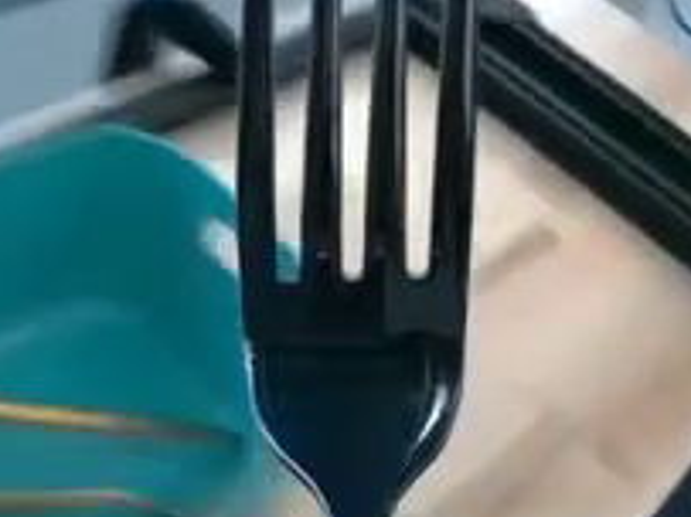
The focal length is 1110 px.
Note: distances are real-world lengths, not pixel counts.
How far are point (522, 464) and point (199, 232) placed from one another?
0.166 metres

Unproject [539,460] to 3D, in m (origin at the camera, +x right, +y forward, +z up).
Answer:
(0.081, 0.464, -0.086)

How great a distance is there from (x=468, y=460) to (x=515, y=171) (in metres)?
0.202

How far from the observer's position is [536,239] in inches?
22.37

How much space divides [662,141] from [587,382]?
198mm

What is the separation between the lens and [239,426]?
417 mm

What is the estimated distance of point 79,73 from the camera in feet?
6.667

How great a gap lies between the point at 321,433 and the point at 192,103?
45.5 centimetres

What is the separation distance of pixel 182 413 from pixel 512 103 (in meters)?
0.298

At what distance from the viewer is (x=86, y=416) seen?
37.4 cm

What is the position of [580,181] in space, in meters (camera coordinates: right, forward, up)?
(0.125, 0.615, 0.039)

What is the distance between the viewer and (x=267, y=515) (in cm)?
40.2

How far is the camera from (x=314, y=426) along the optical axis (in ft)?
0.342

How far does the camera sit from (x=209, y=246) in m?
0.413

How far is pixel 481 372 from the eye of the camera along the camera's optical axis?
0.490m

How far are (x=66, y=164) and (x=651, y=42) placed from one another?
46.9 centimetres

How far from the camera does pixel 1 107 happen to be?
1899 millimetres

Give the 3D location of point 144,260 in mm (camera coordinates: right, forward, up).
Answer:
(-79, 428, -1)
